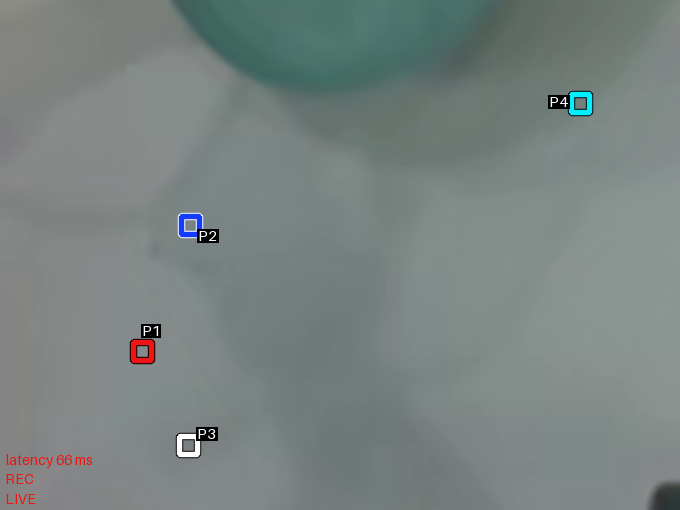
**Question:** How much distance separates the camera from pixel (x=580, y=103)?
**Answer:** 19.5 inches

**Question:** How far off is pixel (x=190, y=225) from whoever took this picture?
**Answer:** 22.8 inches

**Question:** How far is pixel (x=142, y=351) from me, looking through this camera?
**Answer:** 22.2 inches

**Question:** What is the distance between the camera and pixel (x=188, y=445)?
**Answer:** 20.8 inches

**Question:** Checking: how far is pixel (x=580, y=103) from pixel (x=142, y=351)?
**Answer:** 8.3 inches

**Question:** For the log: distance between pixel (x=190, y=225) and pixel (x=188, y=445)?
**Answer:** 4.0 inches

